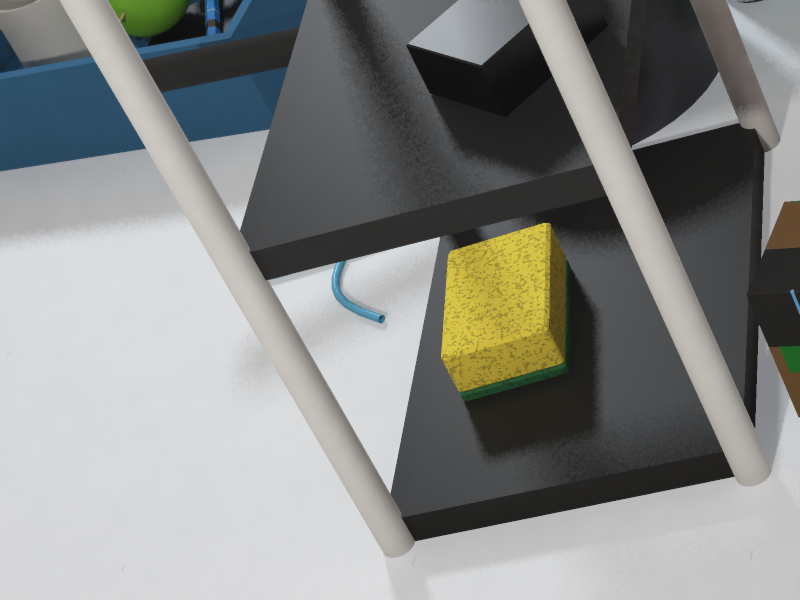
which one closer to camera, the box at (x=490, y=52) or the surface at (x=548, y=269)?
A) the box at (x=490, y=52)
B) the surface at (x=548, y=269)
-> A
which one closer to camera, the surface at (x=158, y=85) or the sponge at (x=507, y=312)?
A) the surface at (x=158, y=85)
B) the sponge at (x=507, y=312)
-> B
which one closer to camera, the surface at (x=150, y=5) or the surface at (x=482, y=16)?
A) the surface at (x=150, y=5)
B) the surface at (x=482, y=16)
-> B
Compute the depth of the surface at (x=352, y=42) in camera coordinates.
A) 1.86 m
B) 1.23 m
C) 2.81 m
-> B
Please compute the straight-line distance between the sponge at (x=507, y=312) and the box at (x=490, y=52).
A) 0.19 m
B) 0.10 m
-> A
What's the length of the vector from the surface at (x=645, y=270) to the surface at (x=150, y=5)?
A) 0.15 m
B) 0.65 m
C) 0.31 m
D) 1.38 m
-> B
